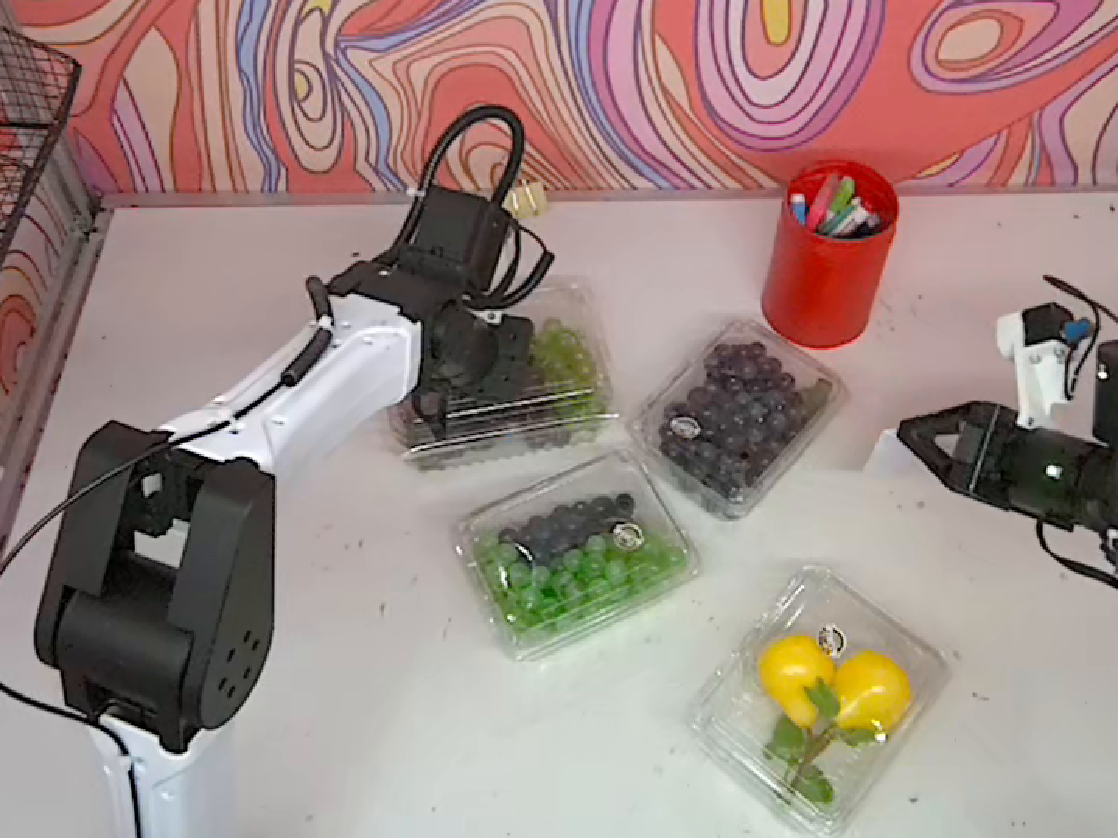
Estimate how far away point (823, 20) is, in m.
1.109
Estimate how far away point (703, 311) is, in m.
1.121
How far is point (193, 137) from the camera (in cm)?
120.5
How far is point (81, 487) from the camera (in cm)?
52.3
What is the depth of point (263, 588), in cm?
53.8
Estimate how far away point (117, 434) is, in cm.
53.4
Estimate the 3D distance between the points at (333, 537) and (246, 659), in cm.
43.7
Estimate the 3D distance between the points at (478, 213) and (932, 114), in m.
0.617
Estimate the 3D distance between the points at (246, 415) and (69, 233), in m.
0.799
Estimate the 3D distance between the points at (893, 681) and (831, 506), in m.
0.182
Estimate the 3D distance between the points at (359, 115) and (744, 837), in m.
0.771
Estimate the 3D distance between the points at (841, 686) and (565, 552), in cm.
23.2
